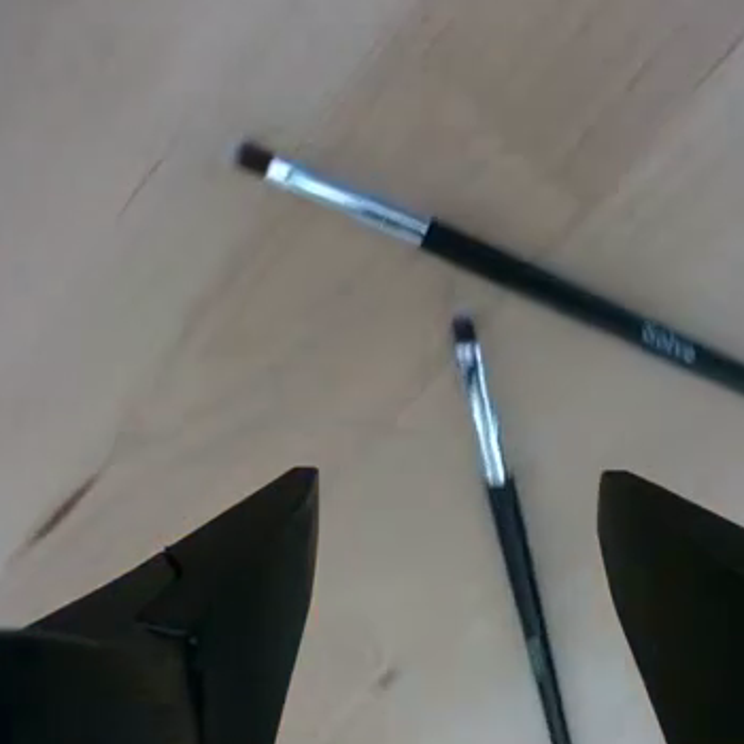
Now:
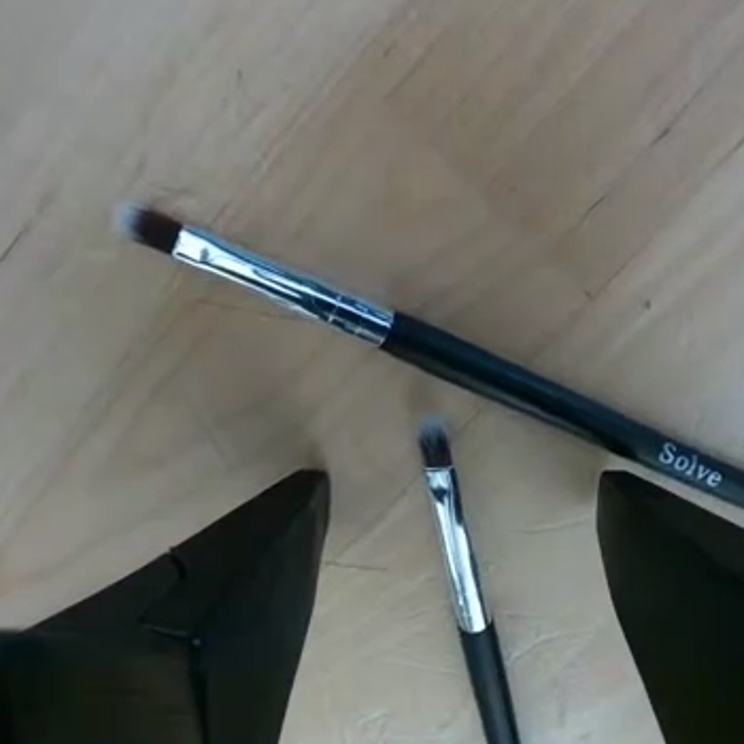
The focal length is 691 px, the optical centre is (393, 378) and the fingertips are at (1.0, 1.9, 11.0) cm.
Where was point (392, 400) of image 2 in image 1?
[432, 290]
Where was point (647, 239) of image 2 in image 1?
[630, 161]
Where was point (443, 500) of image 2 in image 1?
[470, 375]
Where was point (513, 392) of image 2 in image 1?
[525, 285]
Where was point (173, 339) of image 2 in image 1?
[268, 241]
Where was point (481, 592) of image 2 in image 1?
[503, 453]
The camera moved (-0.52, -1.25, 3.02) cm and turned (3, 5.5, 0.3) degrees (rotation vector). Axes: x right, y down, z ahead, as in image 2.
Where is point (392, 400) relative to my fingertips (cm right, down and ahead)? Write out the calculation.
Same point in image 1: (432, 290)
Lens distortion: small
With the camera's turn undone = (432, 290) rotated by (-3, -5.5, -0.3) degrees = (365, 327)
Parallax in y = 327 - 400 = -73 px
Pixels from centre = 327 - 378 = -51 px
Depth = (focal length · move down - pixels from centre · move ahead) / parallax = (691 · (-1.25) - (-51) · 3.02) / (-73) = (-863.75 - (-154.02)) / (-73) = -709.73 / (-73) = 9.7 cm
Right of the camera = (x - centre x) · depth / focal length = (392 - 393) · 9.7 / 691 = 0.0 cm
Down from the camera = (y - centre y) · depth / focal length = (400 - 378) · 9.7 / 691 = 0.3 cm
From the fingertips = (right, down, depth) - fingertips = (0.0, 0.3, 9.7) - (1.0, 1.9, 11.0) = (-1.0, -1.6, -1.3) cm
Between the fingers? no
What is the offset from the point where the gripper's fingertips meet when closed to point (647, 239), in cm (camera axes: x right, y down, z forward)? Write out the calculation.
Same point in image 1: (630, 161)
Lens distortion: small
With the camera's turn undone = (630, 161) rotated by (-3, -5.5, -0.3) degrees = (554, 204)
Parallax in x = 554 - 647 = -93 px
Pixels from centre = 554 - 393 = 161 px
Depth = (focal length · move right - pixels from centre · move ahead) / parallax = (691 · (-0.52) - 161 · 3.02) / (-93) = (-359.32 - 486.22) / (-93) = -845.54 / (-93) = 9.1 cm
Right of the camera = (x - centre x) · depth / focal length = (647 - 393) · 9.1 / 691 = 3.3 cm
Down from the camera = (y - centre y) · depth / focal length = (239 - 378) · 9.1 / 691 = -1.8 cm
From the fingertips = (right, down, depth) - fingertips = (3.3, -1.8, 9.1) - (1.0, 1.9, 11.0) = (2.3, -3.7, -1.9) cm
Between the fingers? no
